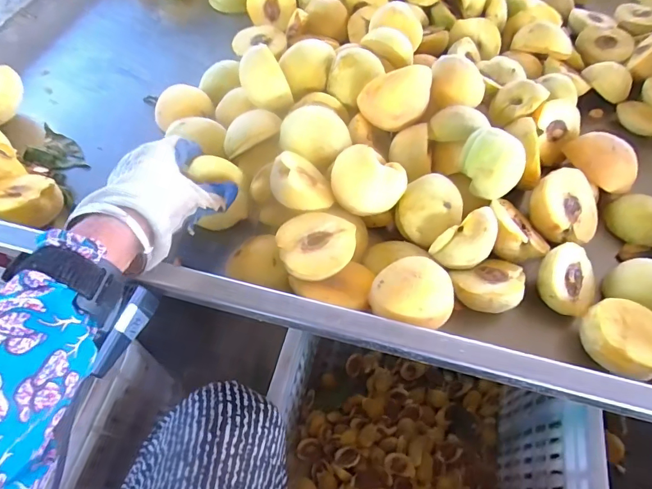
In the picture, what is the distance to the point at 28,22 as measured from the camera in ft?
2.05

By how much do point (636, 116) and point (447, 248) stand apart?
0.37 meters

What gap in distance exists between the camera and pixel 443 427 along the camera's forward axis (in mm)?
678

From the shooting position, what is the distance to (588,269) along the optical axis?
1.270 feet

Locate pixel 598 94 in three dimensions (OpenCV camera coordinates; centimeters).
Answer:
(35.3, -19.5, 54.5)

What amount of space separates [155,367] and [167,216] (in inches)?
14.70

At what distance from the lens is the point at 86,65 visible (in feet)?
1.87

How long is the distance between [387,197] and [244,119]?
0.17 m

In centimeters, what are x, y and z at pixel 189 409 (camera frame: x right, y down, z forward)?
(-11.4, 13.8, 35.7)

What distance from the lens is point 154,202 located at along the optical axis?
1.029ft

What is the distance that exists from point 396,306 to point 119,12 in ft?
1.97

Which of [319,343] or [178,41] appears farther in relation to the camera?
[319,343]

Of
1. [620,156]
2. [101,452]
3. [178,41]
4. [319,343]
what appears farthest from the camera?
[319,343]

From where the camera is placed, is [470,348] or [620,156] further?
[620,156]

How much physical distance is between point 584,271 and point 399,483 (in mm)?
395

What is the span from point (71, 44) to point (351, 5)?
395 mm

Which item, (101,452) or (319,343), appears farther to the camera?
(319,343)

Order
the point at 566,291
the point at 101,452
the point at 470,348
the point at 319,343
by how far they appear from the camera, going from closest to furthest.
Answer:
the point at 470,348
the point at 566,291
the point at 101,452
the point at 319,343

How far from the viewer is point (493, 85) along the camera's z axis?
0.48 metres

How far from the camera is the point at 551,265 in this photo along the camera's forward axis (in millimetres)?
366

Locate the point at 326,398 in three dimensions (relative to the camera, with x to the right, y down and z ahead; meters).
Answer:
(0.000, 0.253, 0.698)

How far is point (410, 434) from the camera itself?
2.084 feet

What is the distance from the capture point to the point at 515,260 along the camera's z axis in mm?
388
